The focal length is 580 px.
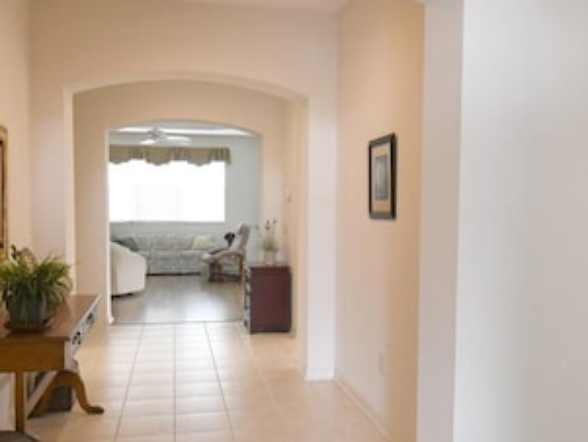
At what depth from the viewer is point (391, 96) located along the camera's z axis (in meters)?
3.47

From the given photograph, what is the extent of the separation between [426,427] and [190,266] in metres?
9.06

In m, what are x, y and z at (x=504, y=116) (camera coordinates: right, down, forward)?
(0.78, -0.38, 2.15)

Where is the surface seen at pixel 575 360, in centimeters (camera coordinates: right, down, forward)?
(107, 53, 215)

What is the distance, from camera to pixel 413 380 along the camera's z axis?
3.12 meters

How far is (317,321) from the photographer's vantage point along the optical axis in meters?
4.55

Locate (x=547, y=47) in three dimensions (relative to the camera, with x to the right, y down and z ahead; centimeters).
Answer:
(95, -64, 218)

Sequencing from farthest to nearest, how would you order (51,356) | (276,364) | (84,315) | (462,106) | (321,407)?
1. (276,364)
2. (321,407)
3. (84,315)
4. (51,356)
5. (462,106)

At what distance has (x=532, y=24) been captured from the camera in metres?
2.18

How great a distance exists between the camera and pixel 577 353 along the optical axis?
7.06 ft

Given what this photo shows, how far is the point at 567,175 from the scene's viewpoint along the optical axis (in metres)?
2.16

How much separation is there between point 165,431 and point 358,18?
301cm

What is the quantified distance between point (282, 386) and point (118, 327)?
2.70 metres

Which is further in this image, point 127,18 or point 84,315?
point 127,18

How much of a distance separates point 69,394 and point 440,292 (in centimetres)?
275

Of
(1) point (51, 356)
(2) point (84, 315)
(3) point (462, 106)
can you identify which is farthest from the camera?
(2) point (84, 315)

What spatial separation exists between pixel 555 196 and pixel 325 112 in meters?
2.54

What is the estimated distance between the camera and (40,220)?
4.26m

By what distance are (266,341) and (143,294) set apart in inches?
141

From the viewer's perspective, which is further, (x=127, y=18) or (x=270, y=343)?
(x=270, y=343)

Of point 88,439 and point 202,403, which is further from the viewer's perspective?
point 202,403

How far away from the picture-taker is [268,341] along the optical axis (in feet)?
18.9

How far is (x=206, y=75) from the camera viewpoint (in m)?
4.41
